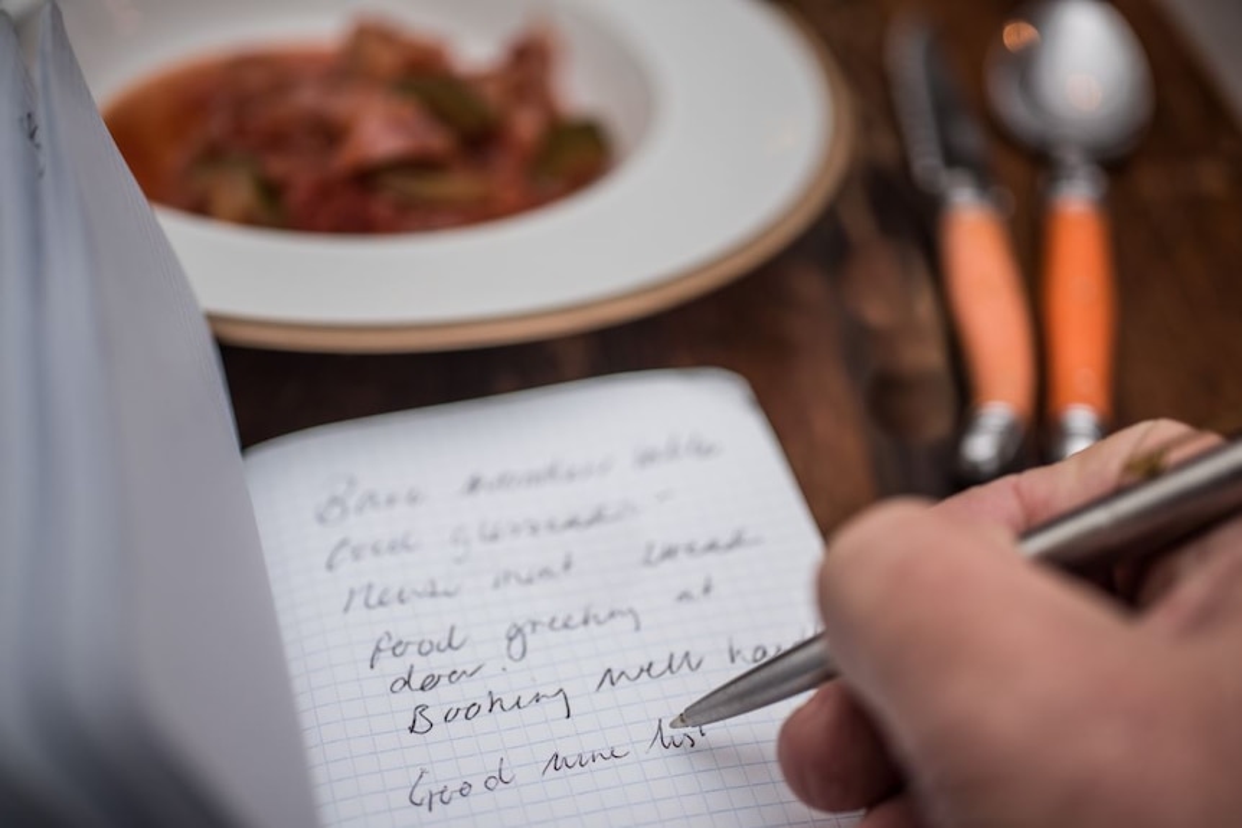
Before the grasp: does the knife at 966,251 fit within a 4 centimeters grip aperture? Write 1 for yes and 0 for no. 1
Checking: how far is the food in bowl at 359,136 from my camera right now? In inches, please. 23.8 inches.
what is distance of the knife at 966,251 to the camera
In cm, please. 57.5 centimeters.
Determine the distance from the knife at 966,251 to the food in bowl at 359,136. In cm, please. 20.5 centimeters.
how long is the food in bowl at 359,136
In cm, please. 17.3 centimeters.
